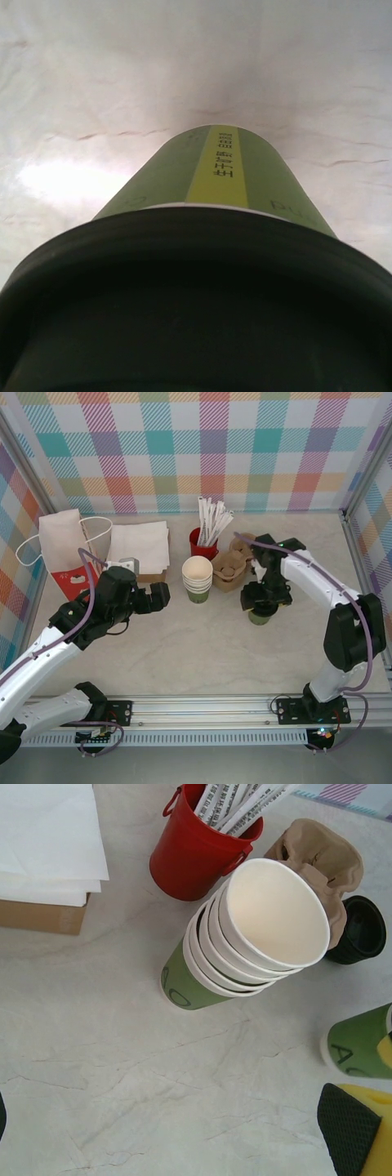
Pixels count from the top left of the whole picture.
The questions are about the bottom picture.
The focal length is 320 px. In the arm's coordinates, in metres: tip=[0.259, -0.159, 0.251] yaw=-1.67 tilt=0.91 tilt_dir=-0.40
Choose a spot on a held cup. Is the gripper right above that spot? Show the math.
Held cup: pixel (359, 1048)
Spot straight below the gripper: (67, 1111)
Gap right in the image ≈ 0.284 m
Gap up in the image ≈ 0.061 m
Image right, in the arm's axes = (cos(yaw), sin(yaw)) = (cos(-1.67), sin(-1.67)) = (-0.099, -0.995)
Image up, in the arm's axes = (-sin(yaw), cos(yaw)) = (0.995, -0.099)
Move = gap right × image right + gap up × image up = 0.284 × (-0.099, -0.995) + 0.061 × (0.995, -0.099) = (0.033, -0.289) m
Target = tip + move = (0.259, -0.159) + (0.033, -0.289) = (0.292, -0.448) m
Length of the move = √(0.033² + (-0.289)²) = 0.291 m
Lined up (within 0.02 m)? 0.291 ≥ 0.02, so no
